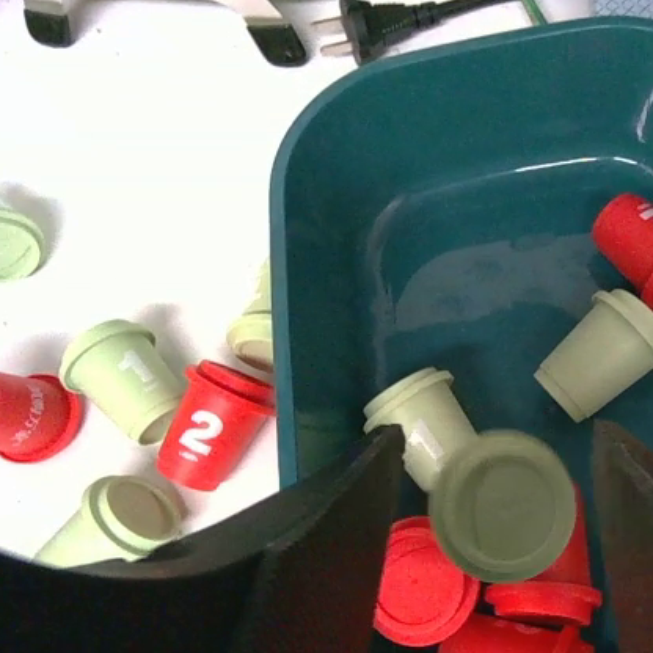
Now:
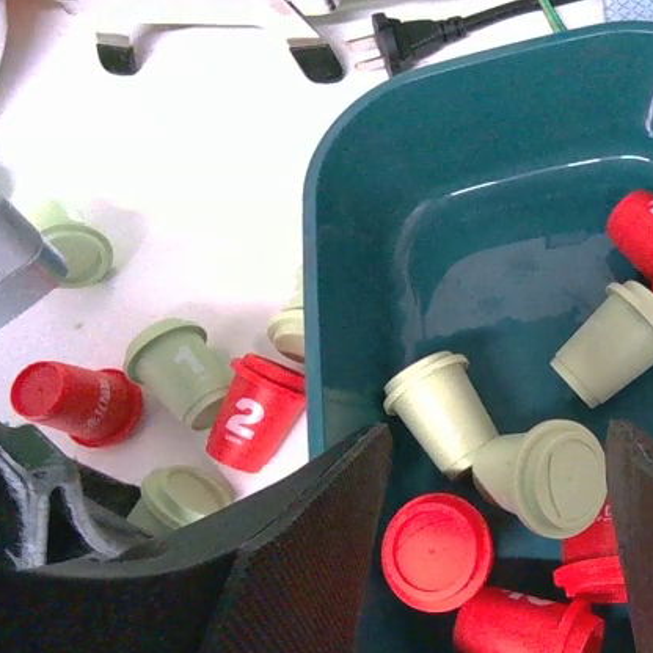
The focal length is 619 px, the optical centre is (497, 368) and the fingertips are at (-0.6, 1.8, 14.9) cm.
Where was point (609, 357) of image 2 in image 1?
[597, 368]
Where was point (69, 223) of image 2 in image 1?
out of view
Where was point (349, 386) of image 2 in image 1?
[320, 397]
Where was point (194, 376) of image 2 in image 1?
[142, 384]
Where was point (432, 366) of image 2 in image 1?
[418, 384]
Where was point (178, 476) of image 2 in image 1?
[127, 492]
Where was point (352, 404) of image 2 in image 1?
[324, 416]
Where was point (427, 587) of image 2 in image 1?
[410, 620]
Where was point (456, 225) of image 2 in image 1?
[431, 224]
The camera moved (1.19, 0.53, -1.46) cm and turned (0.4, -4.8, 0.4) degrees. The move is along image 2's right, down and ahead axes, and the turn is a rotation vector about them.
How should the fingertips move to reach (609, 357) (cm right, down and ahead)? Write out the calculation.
In image 1: (597, 368)
Lens distortion: small
Corrected for the turn = (597, 368) rotated by (-0.4, 4.8, -0.4) degrees = (651, 371)
Parallax in x = 651 - 609 = 42 px
Pixels from centre = 651 - 497 = 154 px
Depth = (focal length * move right - pixels from centre * move ahead) / parallax = (619 * 1.19 - 154 * (-1.46)) / 42 = (736.61 - (-224.84)) / 42 = 961.45 / 42 = 22.9 cm
Right of the camera = (x - centre x) * depth / focal length = (609 - 497) * 22.9 / 619 = 4.1 cm
Down from the camera = (y - centre y) * depth / focal length = (357 - 368) * 22.9 / 619 = -0.4 cm
From the fingertips = (right, down, depth) - fingertips = (4.1, -0.4, 22.9) - (-0.6, 1.8, 14.9) = (4.7, -2.2, 8.0) cm
Between the fingers? no
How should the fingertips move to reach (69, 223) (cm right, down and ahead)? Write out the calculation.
In image 1: out of view, so can't triangulate
Depth ≈ 28.8 cm
Right of the camera ≈ -20.2 cm
Down from the camera ≈ -6.8 cm
From the fingertips = (right, down, depth) - fingertips = (-20.2, -6.8, 28.8) - (-0.6, 1.8, 14.9) = (-19.6, -8.6, 13.9) cm
Between the fingers? no
